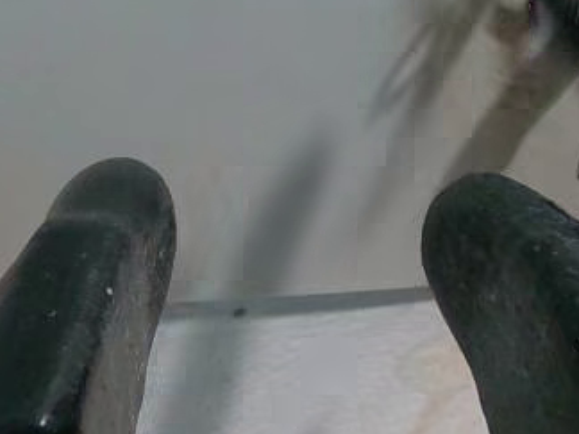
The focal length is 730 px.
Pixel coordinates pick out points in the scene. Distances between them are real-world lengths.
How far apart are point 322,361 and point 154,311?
0.564 ft

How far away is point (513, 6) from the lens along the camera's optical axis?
0.199 m

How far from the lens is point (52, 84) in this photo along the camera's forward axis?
0.480 feet

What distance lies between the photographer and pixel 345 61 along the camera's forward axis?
18.2cm

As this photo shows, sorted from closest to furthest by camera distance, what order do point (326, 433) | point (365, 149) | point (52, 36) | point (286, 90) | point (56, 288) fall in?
point (56, 288) → point (52, 36) → point (286, 90) → point (365, 149) → point (326, 433)

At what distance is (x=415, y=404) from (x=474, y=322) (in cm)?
23.1

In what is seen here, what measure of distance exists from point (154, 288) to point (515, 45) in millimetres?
153

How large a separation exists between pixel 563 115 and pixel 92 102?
0.522 feet

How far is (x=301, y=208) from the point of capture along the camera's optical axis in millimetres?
207

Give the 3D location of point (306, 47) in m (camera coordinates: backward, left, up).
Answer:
(-0.173, -0.004, 0.041)

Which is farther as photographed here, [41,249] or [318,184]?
[318,184]

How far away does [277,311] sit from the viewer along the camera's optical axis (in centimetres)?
23.2

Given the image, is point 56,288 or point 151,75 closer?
point 56,288

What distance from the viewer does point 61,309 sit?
64 millimetres

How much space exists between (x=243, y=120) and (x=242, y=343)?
0.276 feet

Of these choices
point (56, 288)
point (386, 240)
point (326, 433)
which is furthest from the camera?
point (326, 433)

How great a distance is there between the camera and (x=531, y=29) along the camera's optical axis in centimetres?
20.9

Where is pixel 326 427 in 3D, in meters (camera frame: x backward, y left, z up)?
(-0.289, -0.014, -0.080)

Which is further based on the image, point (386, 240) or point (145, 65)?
point (386, 240)

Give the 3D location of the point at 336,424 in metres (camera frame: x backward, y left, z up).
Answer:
(-0.292, -0.018, -0.079)

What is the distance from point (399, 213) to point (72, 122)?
0.369 ft

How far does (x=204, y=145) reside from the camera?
6.93 inches

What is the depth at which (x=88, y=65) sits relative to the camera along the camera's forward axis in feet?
0.485
